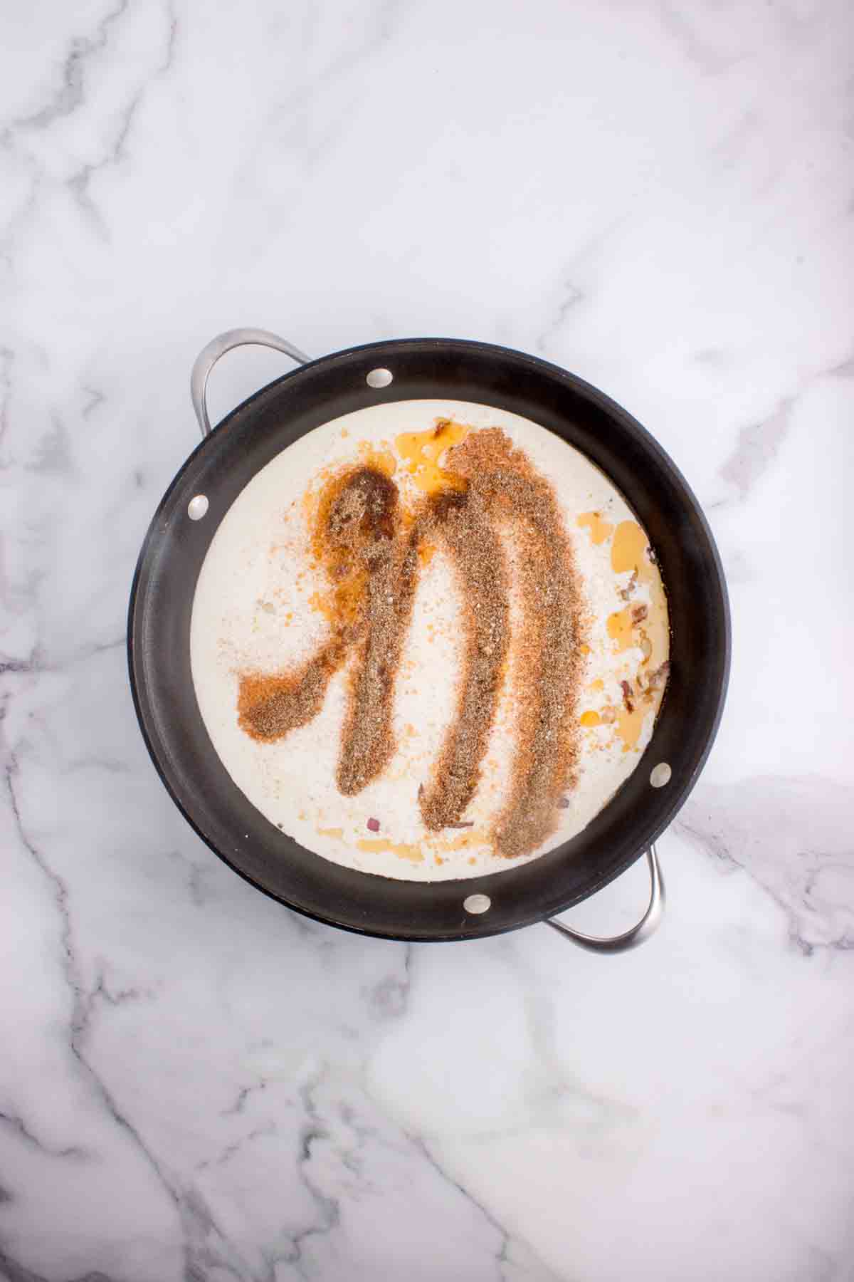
measured depth of the spot at x=474, y=879 (millimetres): 667
the curved handle loop at x=219, y=352 z-depth (millimetres): 612
the black frying pan at x=190, y=550 distance from viewpoint (millimetres): 644
camera-to-pan rim at x=470, y=882 distance (millimetres): 667
depth to the spot at x=778, y=90 (millimetres): 691
